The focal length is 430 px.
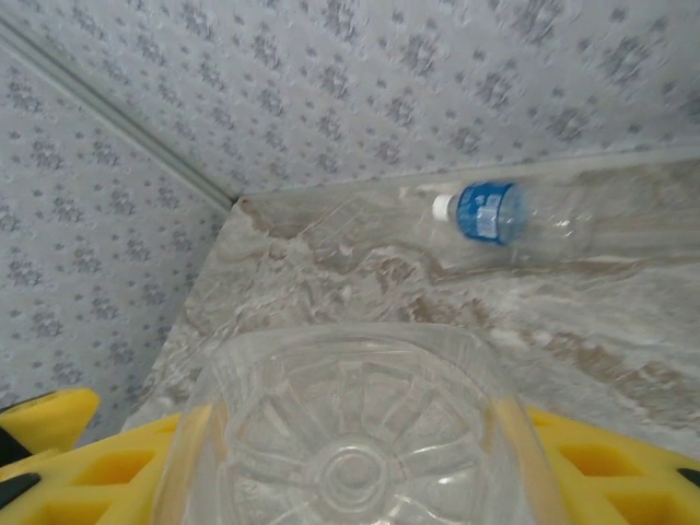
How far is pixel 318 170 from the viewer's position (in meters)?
0.695

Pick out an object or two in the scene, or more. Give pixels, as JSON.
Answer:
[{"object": "clear bottle", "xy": [350, 383]}]

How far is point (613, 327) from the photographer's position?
36.2cm

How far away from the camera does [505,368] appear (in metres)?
0.396

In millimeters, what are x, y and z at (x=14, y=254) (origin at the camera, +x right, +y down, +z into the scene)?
(-504, -13, 633)

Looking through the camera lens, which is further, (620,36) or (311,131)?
(311,131)

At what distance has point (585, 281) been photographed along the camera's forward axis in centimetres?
39.4

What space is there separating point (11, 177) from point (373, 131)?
53.9 cm

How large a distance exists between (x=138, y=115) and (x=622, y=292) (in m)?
0.757

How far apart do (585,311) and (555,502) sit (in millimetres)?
367

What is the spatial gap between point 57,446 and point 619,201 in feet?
1.718

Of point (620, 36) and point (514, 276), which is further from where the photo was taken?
point (514, 276)

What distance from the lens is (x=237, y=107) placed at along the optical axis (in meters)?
0.618

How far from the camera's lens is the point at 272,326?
0.606m

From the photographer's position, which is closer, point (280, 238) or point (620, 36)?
point (620, 36)

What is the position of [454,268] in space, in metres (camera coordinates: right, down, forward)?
(0.116, 0.006, 0.482)

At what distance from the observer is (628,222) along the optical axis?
1.307 ft

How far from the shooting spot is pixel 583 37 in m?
0.361
